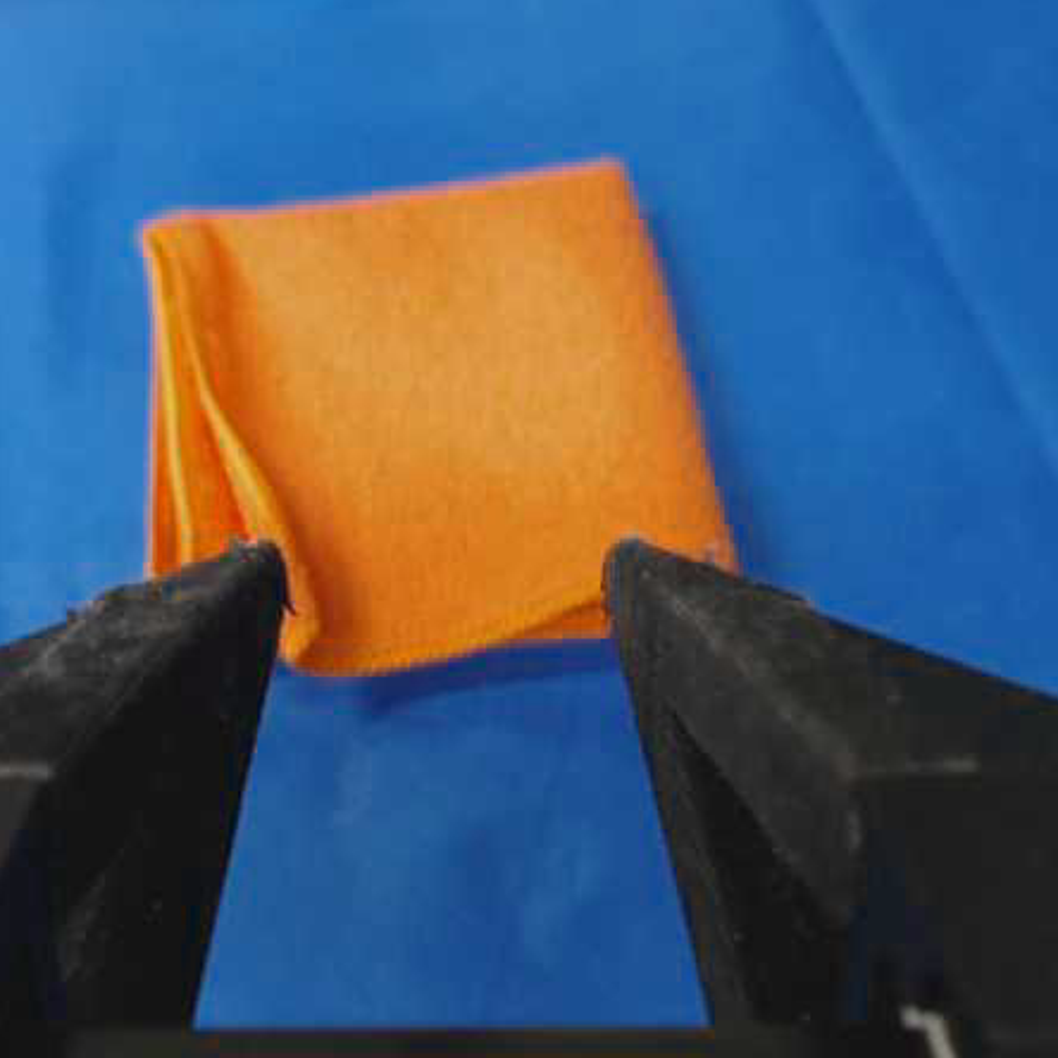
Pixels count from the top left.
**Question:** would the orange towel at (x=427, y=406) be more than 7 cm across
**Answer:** Yes

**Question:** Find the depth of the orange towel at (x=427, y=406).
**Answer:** 0.403 m

